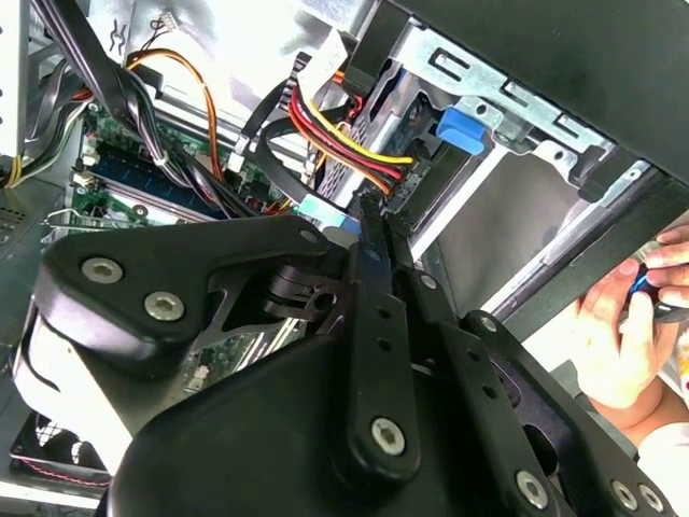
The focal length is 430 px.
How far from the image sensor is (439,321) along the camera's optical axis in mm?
104

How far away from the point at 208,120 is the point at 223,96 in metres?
0.034

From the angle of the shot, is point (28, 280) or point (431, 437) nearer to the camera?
point (431, 437)

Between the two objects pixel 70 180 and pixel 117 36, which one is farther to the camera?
pixel 70 180

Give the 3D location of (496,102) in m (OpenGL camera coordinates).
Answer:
(0.047, 0.047, -0.131)

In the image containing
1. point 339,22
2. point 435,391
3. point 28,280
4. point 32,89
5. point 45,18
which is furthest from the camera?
point 28,280

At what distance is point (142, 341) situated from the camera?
0.217 feet

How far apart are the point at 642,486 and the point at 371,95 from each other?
6.86 inches

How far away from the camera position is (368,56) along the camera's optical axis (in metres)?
0.121

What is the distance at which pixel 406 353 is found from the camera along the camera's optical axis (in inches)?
3.26

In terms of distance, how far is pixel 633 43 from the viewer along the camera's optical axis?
4.59 inches

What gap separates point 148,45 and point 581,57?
0.244 metres

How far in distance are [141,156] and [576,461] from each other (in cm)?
30.4

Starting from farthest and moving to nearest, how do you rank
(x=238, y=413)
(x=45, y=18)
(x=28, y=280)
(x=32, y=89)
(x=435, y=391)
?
(x=28, y=280), (x=32, y=89), (x=45, y=18), (x=435, y=391), (x=238, y=413)

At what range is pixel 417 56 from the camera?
4.76 inches

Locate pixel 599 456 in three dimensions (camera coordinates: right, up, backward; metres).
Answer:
(0.051, -0.040, -0.084)

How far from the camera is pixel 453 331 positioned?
100 mm

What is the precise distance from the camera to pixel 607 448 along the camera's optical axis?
8.8 centimetres

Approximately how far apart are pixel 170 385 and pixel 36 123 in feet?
0.687

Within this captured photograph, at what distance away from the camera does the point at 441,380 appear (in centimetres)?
9.0

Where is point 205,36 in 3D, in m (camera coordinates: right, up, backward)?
(-0.087, 0.140, -0.269)

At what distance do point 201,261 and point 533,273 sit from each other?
14.2cm

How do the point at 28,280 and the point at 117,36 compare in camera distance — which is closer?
the point at 117,36
